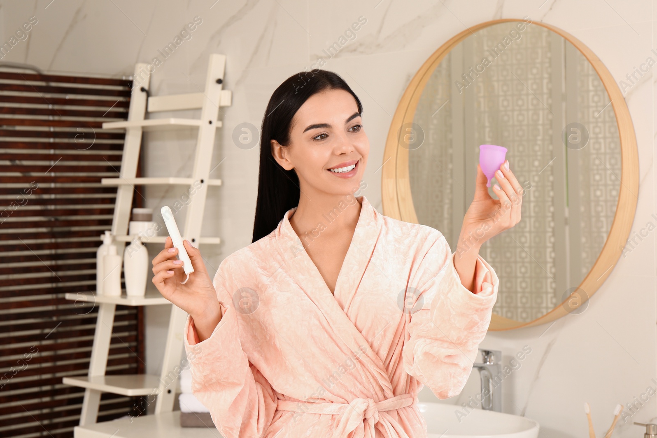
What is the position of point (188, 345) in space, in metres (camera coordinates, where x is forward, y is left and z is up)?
(1.06, 0.22, -0.20)

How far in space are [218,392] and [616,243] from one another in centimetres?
91

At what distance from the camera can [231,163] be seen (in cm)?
219

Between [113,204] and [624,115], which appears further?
[113,204]

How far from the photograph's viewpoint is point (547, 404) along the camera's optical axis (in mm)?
1576

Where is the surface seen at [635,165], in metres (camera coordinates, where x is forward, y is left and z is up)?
(1.44, -0.66, 0.11)

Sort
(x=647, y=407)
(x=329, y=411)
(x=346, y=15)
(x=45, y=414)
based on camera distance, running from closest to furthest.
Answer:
(x=329, y=411)
(x=647, y=407)
(x=346, y=15)
(x=45, y=414)

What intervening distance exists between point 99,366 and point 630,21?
1.90 meters

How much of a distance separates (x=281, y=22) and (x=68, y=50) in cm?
108

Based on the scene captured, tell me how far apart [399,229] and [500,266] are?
0.55m

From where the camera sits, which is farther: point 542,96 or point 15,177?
point 15,177

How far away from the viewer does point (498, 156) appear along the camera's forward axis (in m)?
0.90

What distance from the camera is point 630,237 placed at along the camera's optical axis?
1456mm

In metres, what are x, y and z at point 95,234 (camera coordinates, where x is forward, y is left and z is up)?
(2.41, 0.83, -0.05)

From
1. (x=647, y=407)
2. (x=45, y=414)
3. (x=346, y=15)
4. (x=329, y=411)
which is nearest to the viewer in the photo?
(x=329, y=411)

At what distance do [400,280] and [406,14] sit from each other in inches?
35.7

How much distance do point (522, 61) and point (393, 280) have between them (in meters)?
0.75

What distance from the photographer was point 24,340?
224 centimetres

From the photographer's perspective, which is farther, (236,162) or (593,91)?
(236,162)

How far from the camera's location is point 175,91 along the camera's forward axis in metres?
2.34

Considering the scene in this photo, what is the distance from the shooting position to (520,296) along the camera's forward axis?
63.4 inches

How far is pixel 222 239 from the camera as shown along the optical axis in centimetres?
221

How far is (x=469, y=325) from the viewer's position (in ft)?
3.04
